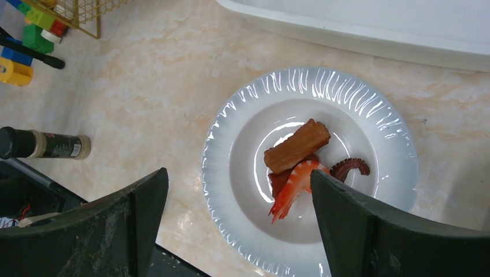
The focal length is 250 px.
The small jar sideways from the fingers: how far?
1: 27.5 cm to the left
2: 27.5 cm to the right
1
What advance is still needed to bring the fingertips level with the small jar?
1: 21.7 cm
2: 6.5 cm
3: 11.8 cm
3
